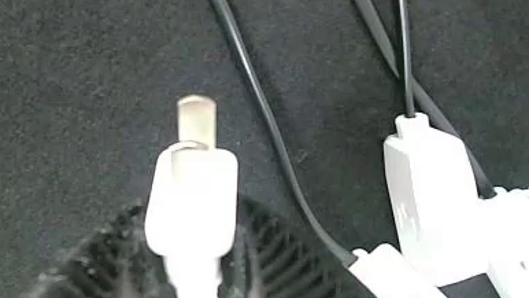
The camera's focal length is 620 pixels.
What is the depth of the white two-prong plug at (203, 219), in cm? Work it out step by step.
Actual size ~ 1.8 cm
Endpoints: (146, 208), (235, 226)
Size in pixels = sqrt((235 - 146)**2 + (226 - 208)**2) = 91 px
Depth = focal length * actual size / size in pixels = 620 * 1.8 / 91 = 12.3 cm
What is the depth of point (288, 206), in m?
0.217
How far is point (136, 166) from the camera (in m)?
0.202
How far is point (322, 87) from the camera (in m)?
0.207
